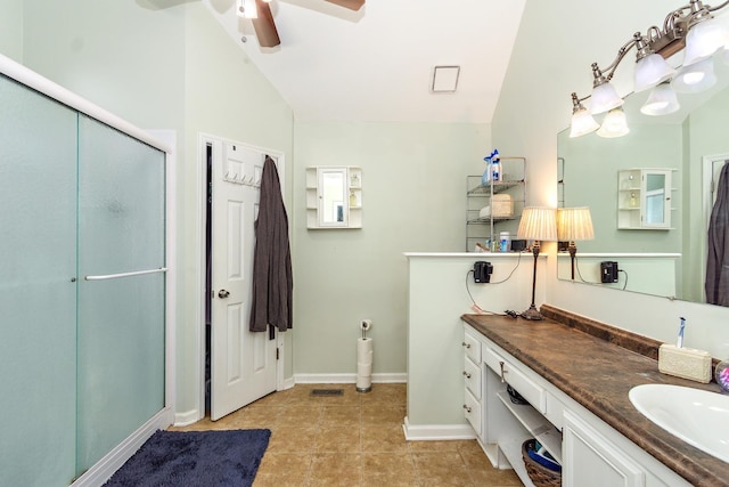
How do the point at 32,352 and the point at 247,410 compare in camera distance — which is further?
the point at 247,410

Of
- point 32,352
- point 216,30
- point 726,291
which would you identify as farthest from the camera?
point 216,30

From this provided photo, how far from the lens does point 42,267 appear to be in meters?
1.28

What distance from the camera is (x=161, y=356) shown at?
82.6 inches

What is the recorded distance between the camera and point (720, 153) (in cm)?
102

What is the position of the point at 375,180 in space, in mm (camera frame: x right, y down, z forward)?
(109, -631, 2941)

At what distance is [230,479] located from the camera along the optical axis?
162cm

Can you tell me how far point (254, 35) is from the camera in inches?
91.4

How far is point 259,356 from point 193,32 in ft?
8.38

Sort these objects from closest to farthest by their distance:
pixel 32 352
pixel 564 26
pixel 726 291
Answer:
pixel 726 291 → pixel 32 352 → pixel 564 26

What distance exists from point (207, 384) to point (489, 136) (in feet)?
11.3

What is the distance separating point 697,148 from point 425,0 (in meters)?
1.91

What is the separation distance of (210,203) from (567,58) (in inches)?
105

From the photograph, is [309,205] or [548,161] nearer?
[548,161]

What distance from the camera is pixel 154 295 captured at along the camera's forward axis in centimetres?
203

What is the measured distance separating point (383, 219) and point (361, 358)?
135 cm

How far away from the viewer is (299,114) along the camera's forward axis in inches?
114

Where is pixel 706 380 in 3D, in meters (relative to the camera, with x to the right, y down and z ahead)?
(1.13, 0.45, 0.96)

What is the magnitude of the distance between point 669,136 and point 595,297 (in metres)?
0.82

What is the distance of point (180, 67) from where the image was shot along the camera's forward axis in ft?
6.93

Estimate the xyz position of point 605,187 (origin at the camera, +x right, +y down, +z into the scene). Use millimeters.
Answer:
(1236, -286, 1499)

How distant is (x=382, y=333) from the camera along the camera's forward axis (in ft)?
9.59

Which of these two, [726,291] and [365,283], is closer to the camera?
[726,291]
